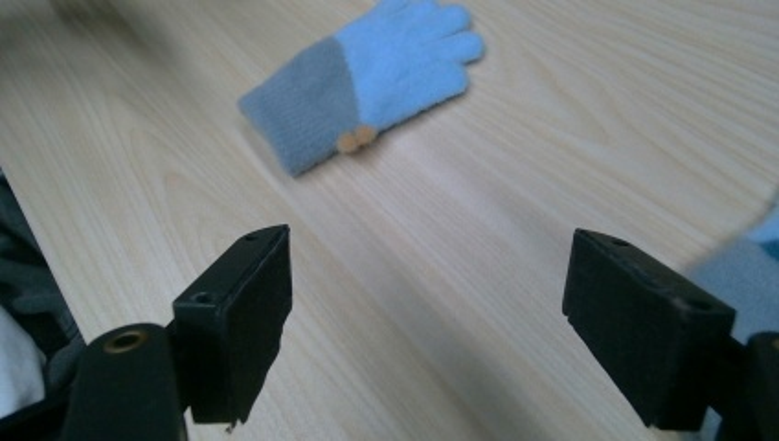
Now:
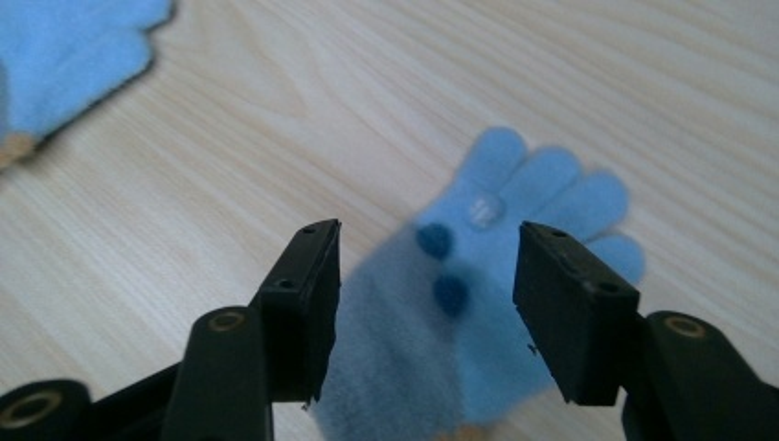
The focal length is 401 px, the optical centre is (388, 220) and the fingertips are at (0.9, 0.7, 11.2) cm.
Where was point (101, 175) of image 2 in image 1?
[419, 168]
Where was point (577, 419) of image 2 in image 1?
out of view
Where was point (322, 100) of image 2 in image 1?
[623, 131]
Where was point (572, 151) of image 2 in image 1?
out of view
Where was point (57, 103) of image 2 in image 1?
[396, 108]
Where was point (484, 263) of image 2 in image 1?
out of view
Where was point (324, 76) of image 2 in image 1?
[622, 113]
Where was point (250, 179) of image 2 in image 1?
[562, 187]
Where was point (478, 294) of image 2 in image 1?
out of view
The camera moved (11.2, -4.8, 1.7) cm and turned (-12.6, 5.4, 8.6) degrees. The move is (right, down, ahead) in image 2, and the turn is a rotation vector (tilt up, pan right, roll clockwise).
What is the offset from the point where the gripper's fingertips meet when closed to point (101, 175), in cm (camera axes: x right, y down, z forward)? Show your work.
Match in image 1: (419, 168)
Lens distortion: small
With the camera's turn undone = (419, 168) rotated by (12.6, -5.4, -8.6) degrees = (366, 73)
Shift in x = 366 − 101 = 265 px
Pixels from centre = 366 − 388 = -22 px
Depth = (focal length × move right − pixels from centre × move ahead) ÷ shift = (401 × 11.2 − (-22) × 1.7) ÷ 265 = (4491.2 − (-37.4)) ÷ 265 = 4528.6 ÷ 265 = 17.1 cm
Right of the camera ≈ -12.4 cm
Down from the camera ≈ -1.9 cm
Offset = (right, down, depth) − fingertips = (-12.4, -1.9, 17.1) − (0.9, 0.7, 11.2) = (-13.3, -2.6, 5.9) cm
Would the fingertips close on that exact spot? no
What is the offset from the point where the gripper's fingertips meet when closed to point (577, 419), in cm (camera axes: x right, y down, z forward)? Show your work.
Match in image 1: out of view, so can't triangulate
Estimated depth ≈ 13.5 cm
Right of the camera = (x − centre x) × depth ÷ focal length = (577 − 388) × 13.5 ÷ 401 = 6.4 cm
Down from the camera = (y − centre y) × depth ÷ focal length = (419 − 220) × 13.5 ÷ 401 = 6.7 cm
Offset = (right, down, depth) − fingertips = (6.4, 6.7, 13.5) − (0.9, 0.7, 11.2) = (5.5, 6.0, 2.3) cm
Would the fingertips close on that exact spot? no
